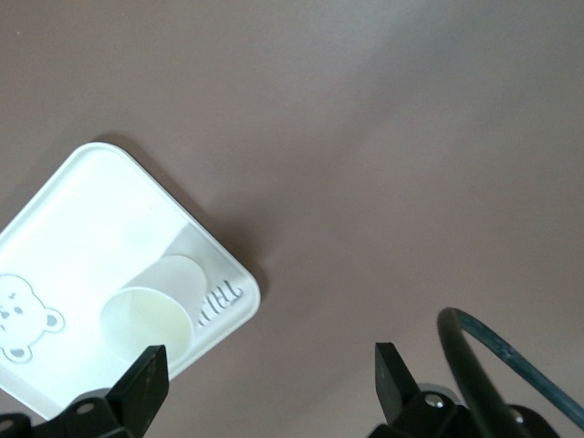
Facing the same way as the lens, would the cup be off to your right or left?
left
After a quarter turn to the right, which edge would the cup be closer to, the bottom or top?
top
